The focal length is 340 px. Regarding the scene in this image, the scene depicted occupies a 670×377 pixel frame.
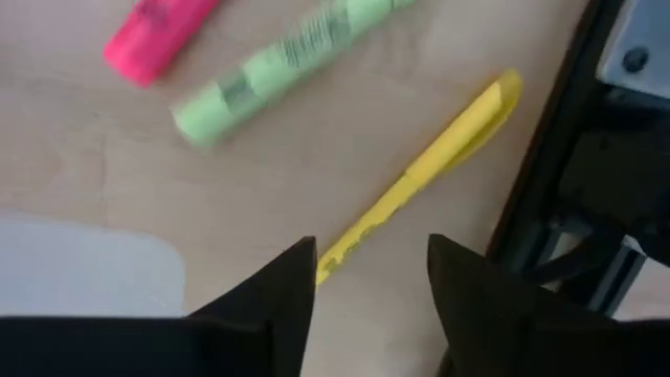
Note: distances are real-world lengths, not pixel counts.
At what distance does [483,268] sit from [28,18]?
16.4 centimetres

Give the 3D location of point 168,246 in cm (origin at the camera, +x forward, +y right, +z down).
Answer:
(15.1, -7.6, 2.5)

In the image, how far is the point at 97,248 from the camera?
0.484 ft

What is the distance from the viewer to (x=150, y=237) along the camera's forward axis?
0.148 meters

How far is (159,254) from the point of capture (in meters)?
0.152

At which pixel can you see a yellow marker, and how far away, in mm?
[424, 174], 145 mm

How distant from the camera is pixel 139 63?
120 millimetres

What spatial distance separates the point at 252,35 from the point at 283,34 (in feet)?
0.036

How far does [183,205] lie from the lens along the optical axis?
0.474ft

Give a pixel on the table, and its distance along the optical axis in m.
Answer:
[84,135], 0.130 m

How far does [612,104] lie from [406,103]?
0.256 feet

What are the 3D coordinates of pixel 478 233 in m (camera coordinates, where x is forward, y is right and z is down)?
(0.164, 0.069, 0.021)

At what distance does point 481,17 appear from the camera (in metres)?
0.128

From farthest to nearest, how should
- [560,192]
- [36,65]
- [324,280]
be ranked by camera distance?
[324,280]
[560,192]
[36,65]

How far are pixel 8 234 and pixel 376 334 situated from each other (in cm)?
17.5

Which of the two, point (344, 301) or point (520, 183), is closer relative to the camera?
point (520, 183)

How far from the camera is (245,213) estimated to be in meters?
0.148

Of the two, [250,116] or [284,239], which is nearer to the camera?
[250,116]

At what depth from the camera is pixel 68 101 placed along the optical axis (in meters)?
0.125
